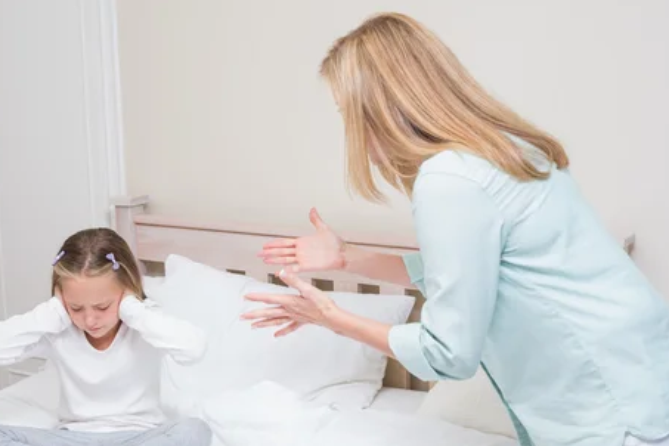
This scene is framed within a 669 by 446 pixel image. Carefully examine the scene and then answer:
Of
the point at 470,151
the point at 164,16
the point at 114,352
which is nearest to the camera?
the point at 470,151

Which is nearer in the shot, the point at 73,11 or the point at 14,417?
the point at 14,417

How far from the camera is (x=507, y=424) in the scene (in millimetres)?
1820

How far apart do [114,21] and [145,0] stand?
0.12m

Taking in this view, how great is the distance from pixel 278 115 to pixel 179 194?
41 centimetres

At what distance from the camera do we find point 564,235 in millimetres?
1308

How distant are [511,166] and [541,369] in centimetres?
32

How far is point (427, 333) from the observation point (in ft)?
4.30

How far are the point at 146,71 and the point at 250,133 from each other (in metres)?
0.39

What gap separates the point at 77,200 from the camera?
8.75 feet

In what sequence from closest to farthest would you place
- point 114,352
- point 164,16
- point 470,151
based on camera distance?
1. point 470,151
2. point 114,352
3. point 164,16

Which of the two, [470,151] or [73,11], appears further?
[73,11]

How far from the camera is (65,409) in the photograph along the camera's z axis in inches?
78.3

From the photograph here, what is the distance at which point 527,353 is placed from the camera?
1347mm

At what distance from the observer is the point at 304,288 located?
142cm

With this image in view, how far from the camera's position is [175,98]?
99.9 inches

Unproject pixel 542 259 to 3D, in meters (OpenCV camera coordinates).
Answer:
(0.30, 0.05, 1.30)

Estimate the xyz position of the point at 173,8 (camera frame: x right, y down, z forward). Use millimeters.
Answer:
(-459, -612, 2488)

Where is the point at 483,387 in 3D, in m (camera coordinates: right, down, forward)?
(0.32, 0.35, 1.90)

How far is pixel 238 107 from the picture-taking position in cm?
245

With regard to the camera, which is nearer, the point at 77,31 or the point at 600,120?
the point at 600,120

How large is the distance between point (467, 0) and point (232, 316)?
38.3 inches

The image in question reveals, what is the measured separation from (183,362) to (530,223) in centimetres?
94
